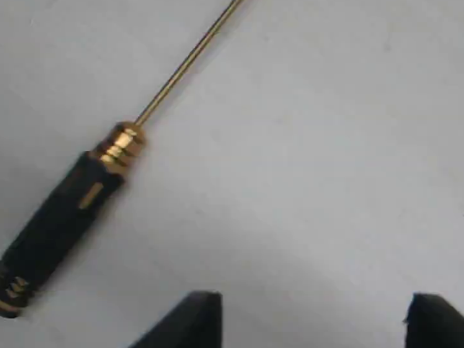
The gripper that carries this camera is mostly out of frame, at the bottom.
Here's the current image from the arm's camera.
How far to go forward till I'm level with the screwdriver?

100 mm

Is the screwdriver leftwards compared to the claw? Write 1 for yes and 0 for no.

1

